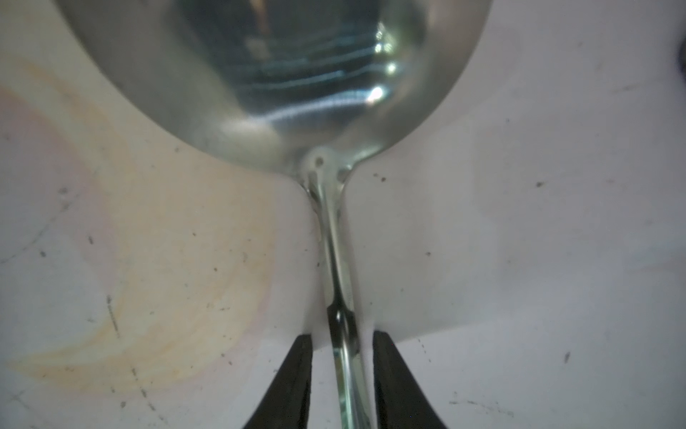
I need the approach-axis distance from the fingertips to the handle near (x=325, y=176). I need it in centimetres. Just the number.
1.6
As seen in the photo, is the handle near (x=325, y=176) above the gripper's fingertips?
yes
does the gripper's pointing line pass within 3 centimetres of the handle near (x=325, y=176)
no
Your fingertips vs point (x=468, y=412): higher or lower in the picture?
higher
